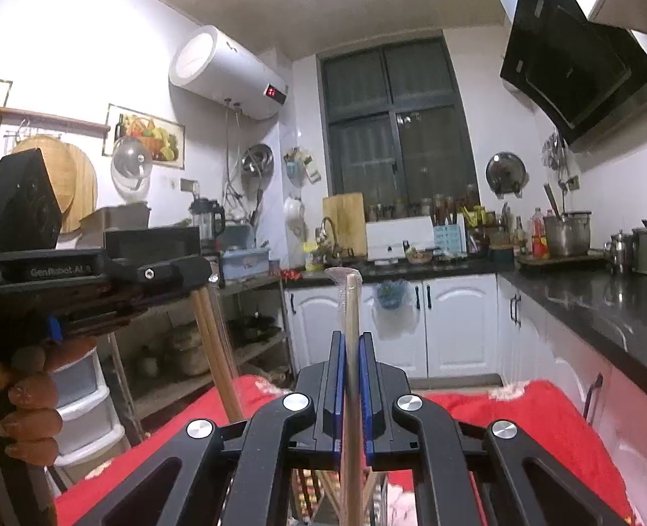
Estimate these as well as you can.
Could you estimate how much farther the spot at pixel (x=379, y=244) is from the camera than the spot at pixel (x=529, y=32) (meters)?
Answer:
~1.50 m
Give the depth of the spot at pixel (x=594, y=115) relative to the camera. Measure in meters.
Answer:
~0.77 m
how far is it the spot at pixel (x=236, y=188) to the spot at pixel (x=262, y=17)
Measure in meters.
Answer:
~1.38 m
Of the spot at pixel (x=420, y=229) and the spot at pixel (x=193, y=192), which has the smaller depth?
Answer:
the spot at pixel (x=193, y=192)
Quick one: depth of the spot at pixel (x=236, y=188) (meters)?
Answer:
~2.10 m
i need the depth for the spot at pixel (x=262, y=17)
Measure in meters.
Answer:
~1.76 m
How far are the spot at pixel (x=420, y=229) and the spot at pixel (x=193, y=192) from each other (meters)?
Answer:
~1.55 m
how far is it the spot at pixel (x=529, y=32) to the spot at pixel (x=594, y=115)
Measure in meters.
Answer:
~0.43 m
